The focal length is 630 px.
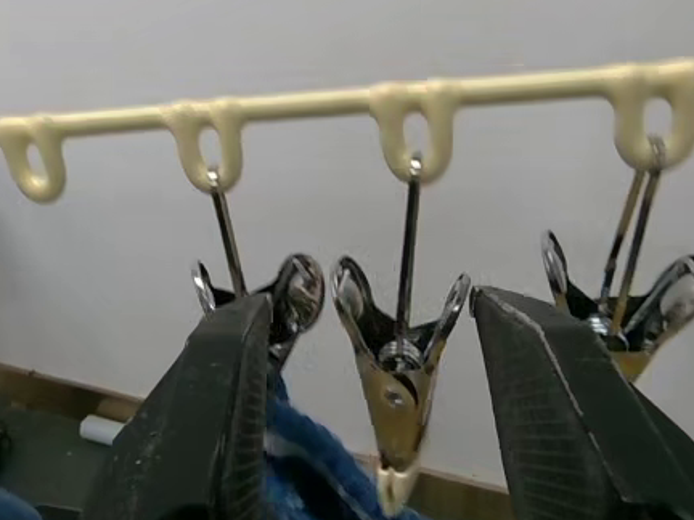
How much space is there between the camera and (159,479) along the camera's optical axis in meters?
0.062

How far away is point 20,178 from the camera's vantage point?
0.146 meters

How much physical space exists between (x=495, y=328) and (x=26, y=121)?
111 mm

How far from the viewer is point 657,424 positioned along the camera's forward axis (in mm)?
69

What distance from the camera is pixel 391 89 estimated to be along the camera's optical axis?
4.71 inches

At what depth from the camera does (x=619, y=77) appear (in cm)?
11.8

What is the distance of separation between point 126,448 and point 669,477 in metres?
0.056

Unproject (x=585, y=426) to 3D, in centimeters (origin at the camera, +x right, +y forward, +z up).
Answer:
(2.5, 6.8, -1.8)

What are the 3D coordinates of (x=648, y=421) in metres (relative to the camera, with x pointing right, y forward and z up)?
(0.033, 0.069, -0.017)

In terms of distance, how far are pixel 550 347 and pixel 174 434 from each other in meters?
0.046

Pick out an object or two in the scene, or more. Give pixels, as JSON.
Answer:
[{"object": "grey metal clip", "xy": [395, 360]}]

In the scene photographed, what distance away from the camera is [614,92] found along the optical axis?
12.0 cm

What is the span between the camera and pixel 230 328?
8.4cm

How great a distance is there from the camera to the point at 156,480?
0.062 meters
